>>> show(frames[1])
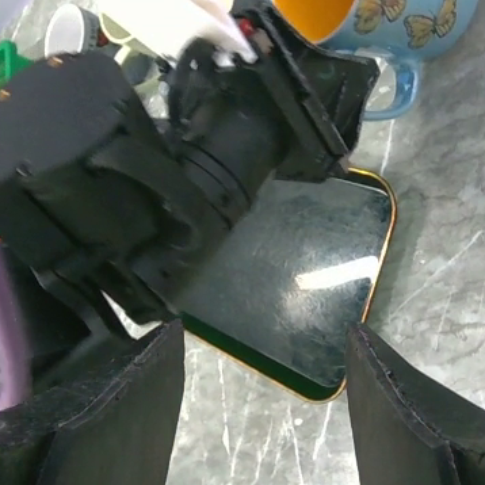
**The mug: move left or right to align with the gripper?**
left

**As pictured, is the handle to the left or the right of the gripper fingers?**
right

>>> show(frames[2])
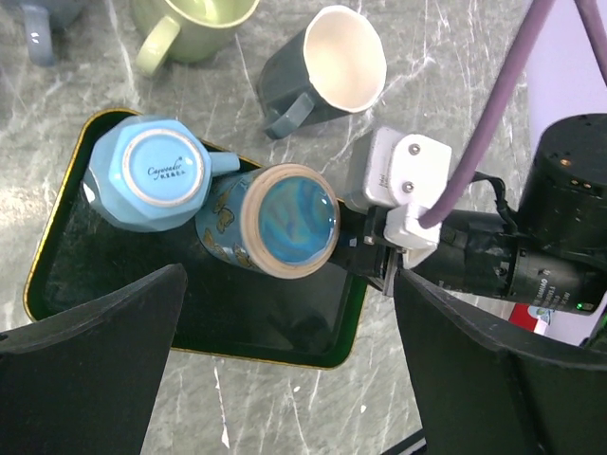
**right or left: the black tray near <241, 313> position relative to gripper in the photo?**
left

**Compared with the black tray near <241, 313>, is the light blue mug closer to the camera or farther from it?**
closer

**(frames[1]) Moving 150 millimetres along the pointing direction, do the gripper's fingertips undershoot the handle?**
yes

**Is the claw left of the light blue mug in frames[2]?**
no

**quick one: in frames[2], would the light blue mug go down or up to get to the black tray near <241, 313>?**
down

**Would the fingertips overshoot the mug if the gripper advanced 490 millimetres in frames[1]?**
yes

